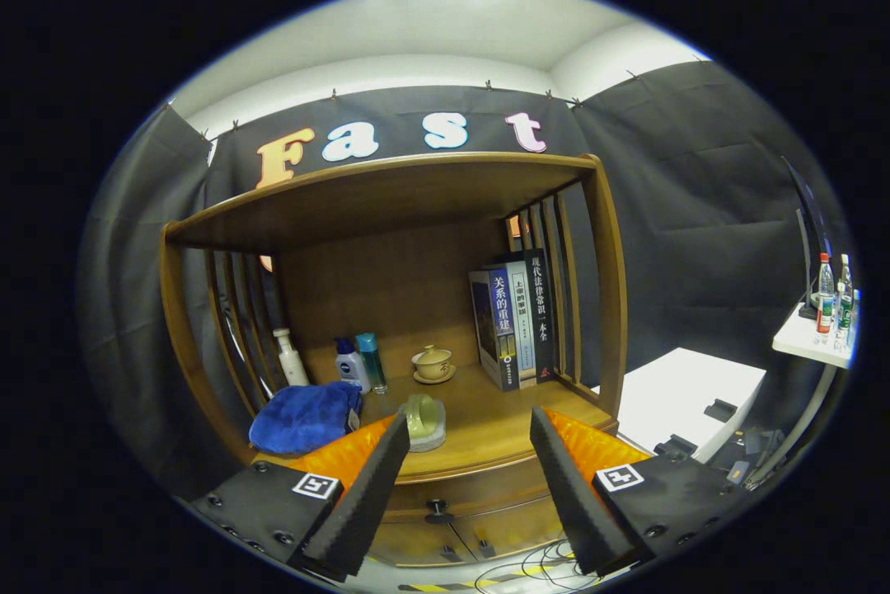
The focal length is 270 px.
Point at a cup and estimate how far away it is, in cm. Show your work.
Location: (433, 363)
Opposite edges: (413, 364), (453, 364)
Size in pixels = 453 − 413 = 40 px
True size ≈ 8.3 cm
Depth = focal length × true size / size in pixels = 270 × 8.3 / 40 = 56.0 cm
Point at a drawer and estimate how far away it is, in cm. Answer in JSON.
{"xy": [459, 492], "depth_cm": 26.7}
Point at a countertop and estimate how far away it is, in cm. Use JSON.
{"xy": [499, 421], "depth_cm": 37.7}
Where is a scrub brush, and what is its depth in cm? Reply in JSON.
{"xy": [425, 419], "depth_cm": 35.5}
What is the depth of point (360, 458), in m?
0.092
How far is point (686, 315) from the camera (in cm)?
86.4
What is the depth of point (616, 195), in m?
1.085
